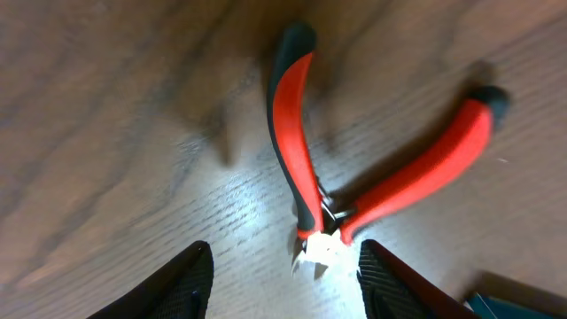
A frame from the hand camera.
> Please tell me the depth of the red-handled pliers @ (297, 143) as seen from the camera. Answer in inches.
roughly 3.9 in
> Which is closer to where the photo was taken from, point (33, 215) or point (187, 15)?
point (187, 15)
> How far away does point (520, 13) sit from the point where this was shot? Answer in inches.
roughly 3.7 in
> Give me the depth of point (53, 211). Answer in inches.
roughly 4.9 in
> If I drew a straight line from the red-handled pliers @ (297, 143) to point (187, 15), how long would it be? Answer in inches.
roughly 2.2 in
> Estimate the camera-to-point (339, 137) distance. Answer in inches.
roughly 4.4 in
